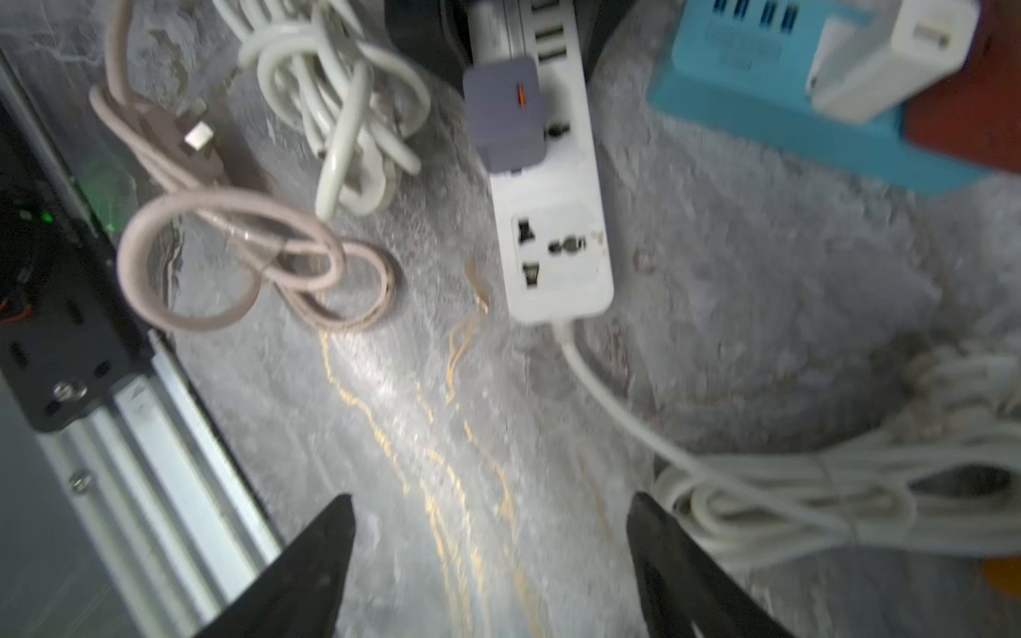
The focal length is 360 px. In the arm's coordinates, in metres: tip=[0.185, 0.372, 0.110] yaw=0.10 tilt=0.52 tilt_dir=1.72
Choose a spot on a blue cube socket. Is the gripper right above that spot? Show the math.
Blue cube socket: pixel (731, 76)
Spot straight below the gripper: (503, 424)
Error right in the picture ≈ 0.105 m
Error up in the picture ≈ 0.159 m
Picture right, in the arm's axes = (cos(yaw), sin(yaw)) = (cos(0.10), sin(0.10)) = (0.995, 0.100)
Picture up, in the arm's axes = (-sin(yaw), cos(yaw)) = (-0.100, 0.995)
Move = error right × picture right + error up × picture up = 0.105 × (0.995, 0.100) + 0.159 × (-0.100, 0.995) = (0.089, 0.169) m
Target = tip + move = (0.185, 0.372) + (0.089, 0.169) = (0.274, 0.541) m
Length of the move = √(0.089² + 0.169²) = 0.191 m
Lined up (within 0.02 m)? 0.191 ≥ 0.02, so no
